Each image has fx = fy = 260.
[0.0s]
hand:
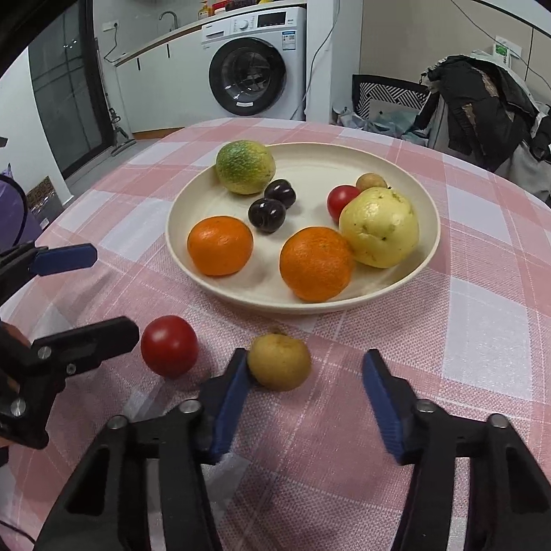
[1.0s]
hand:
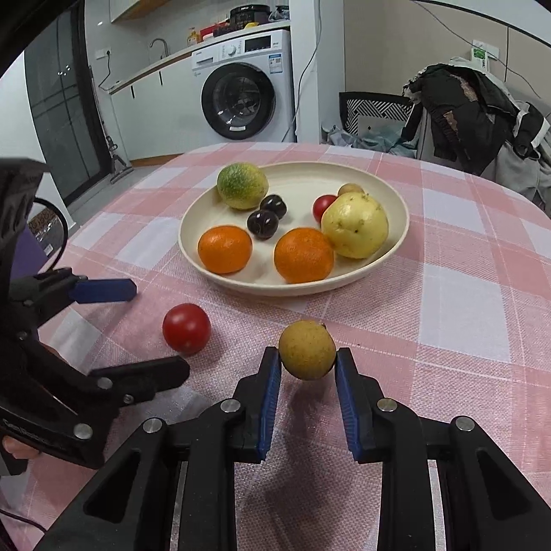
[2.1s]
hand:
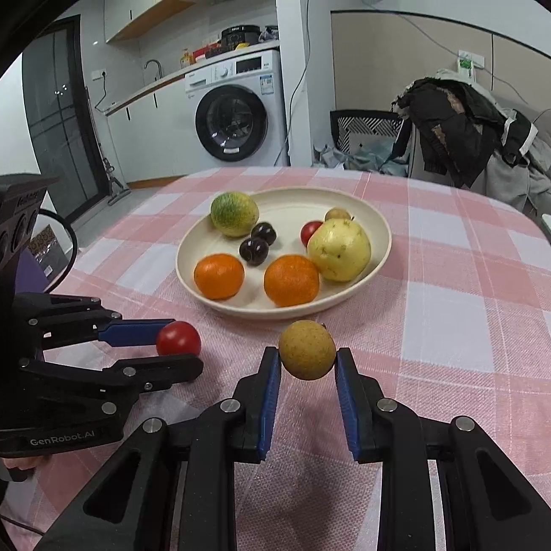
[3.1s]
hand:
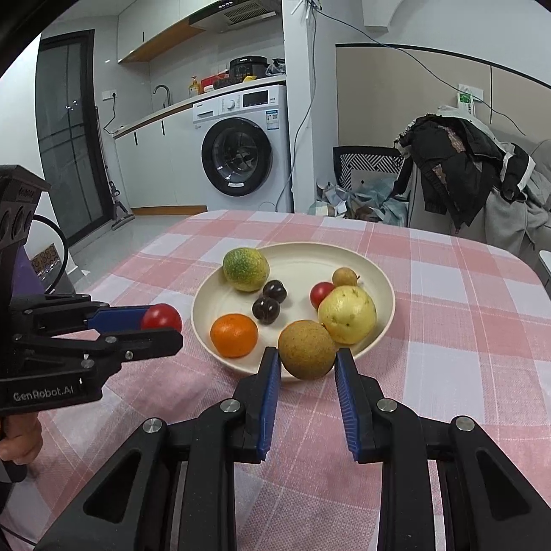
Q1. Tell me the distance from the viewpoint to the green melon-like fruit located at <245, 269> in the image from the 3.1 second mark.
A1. 25.5 centimeters

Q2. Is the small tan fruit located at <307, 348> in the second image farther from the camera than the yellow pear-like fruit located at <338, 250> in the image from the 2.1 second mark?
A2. Nope

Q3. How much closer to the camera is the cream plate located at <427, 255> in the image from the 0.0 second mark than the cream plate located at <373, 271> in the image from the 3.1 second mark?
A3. 13.3 centimeters

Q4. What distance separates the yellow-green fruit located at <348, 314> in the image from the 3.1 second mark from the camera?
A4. 18.6 centimeters

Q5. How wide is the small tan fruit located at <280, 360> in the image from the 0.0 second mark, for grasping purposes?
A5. 2.9 centimeters

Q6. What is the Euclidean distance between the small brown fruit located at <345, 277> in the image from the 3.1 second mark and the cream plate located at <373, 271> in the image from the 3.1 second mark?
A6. 3.3 centimeters

